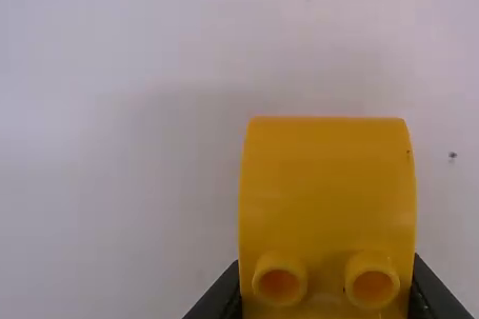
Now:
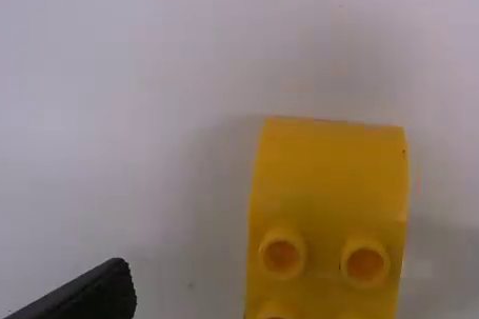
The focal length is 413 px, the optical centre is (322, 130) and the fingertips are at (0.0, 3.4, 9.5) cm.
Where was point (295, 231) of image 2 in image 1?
[293, 256]
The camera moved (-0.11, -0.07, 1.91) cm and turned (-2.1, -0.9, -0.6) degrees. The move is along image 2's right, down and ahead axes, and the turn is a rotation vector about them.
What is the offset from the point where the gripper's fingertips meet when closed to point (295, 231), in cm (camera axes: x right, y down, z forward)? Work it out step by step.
Same point in image 1: (293, 256)
Lens distortion: small
Without the rotation = (293, 256) rotated by (2.1, 0.9, 0.6) degrees = (299, 239)
Disparity in y = 239 - 231 = 8 px, too small to triangulate
Estimated depth ~ 7.9 cm
Right of the camera = (x - centre x) * depth / focal length = (295 - 322) * 7.9 / 413 = -0.5 cm
Down from the camera = (y - centre y) * depth / focal length = (231 - 130) * 7.9 / 413 = 1.9 cm
From the fingertips = (right, down, depth) - fingertips = (-0.5, 1.9, 7.9) - (0.0, 3.4, 9.5) = (-0.5, -1.5, -1.6) cm
Would closing now pinch that exact spot? no
